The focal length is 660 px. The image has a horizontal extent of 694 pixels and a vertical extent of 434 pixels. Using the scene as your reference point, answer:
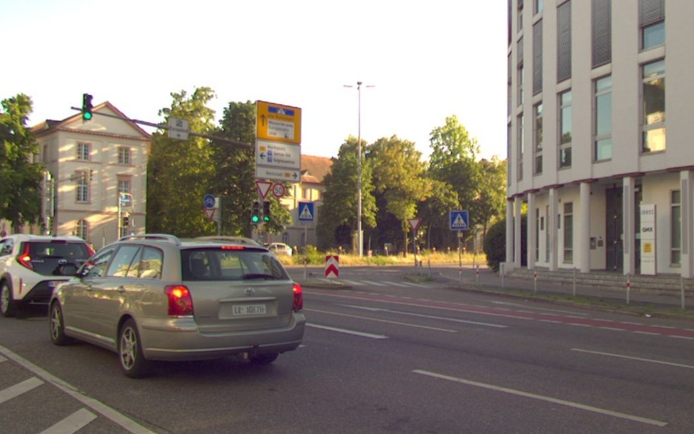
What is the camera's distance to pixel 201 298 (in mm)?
6556

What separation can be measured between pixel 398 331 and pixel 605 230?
63.9 ft

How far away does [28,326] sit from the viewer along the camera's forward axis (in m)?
11.3

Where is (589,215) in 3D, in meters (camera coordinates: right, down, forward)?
(9.54, -0.07, 25.49)

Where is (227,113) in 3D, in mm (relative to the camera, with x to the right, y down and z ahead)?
(-12215, -10301, 69214)

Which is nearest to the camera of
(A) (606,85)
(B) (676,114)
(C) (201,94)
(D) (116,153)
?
(B) (676,114)

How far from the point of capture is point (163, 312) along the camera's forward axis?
650 centimetres

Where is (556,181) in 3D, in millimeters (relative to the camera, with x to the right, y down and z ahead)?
(8827, -1438, 27415)

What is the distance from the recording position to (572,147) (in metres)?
26.2

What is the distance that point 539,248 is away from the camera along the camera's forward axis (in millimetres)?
33068

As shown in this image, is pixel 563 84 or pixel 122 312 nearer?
pixel 122 312

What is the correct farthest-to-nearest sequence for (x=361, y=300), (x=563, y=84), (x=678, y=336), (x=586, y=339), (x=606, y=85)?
(x=563, y=84)
(x=606, y=85)
(x=361, y=300)
(x=678, y=336)
(x=586, y=339)

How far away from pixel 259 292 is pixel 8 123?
6952cm

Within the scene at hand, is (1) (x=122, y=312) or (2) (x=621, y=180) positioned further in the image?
(2) (x=621, y=180)

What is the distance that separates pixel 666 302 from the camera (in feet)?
62.1

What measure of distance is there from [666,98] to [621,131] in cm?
243

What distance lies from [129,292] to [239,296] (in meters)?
1.24

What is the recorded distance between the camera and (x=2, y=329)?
1078 centimetres

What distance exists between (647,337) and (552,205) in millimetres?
17292

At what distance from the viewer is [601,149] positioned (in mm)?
24908

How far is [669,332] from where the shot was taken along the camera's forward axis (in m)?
12.2

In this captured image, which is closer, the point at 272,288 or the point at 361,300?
the point at 272,288

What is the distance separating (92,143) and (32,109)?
19.8 ft
